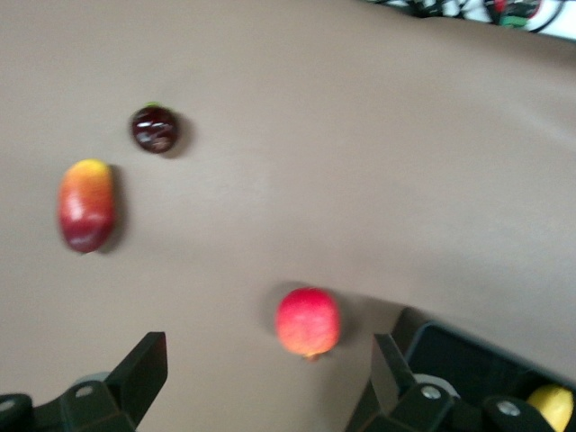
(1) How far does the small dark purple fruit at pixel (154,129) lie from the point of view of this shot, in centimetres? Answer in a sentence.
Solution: The estimated depth of the small dark purple fruit at pixel (154,129) from the camera is 42.3 cm.
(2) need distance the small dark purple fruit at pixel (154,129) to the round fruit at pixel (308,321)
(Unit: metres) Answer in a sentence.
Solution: The round fruit at pixel (308,321) lies at a distance from the small dark purple fruit at pixel (154,129) of about 0.292 m.
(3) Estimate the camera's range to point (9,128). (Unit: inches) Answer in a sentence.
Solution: Point (9,128) is at a depth of 19.5 in.
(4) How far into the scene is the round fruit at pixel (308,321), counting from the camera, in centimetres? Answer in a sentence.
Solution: The distance between the lens and the round fruit at pixel (308,321) is 38.3 cm.
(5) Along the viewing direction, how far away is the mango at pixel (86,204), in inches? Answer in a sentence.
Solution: The mango at pixel (86,204) sits 16.9 in from the camera.
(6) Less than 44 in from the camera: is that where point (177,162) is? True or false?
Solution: true
